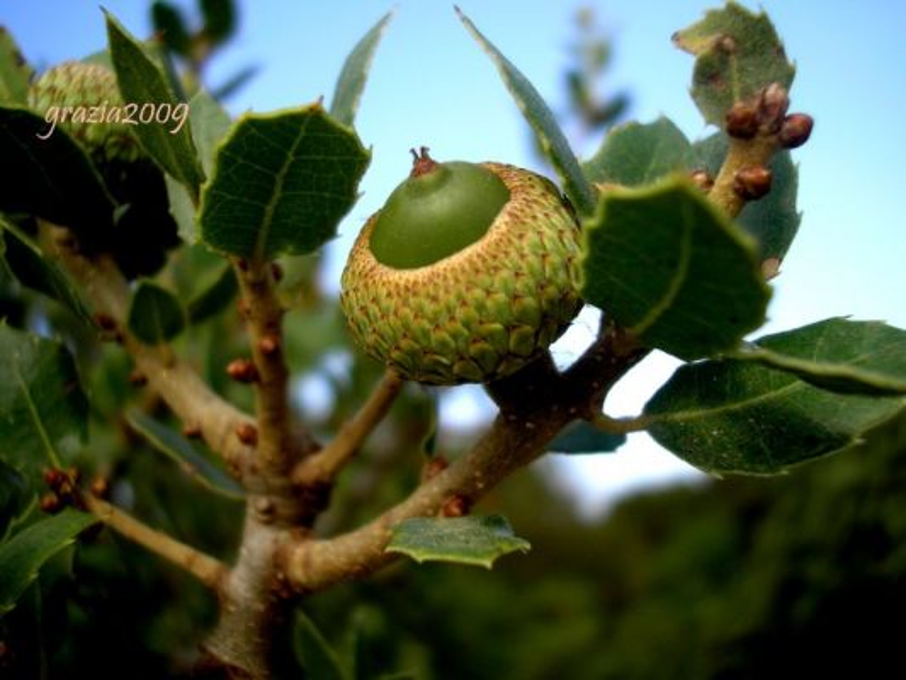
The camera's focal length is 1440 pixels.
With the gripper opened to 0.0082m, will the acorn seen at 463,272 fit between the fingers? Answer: nope
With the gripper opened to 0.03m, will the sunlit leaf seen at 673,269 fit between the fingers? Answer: yep
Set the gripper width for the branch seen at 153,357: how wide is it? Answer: 0.004m
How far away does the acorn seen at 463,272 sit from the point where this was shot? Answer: 0.116m
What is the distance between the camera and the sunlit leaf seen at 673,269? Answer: 0.103m
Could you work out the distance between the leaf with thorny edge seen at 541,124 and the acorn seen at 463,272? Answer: 0.014m
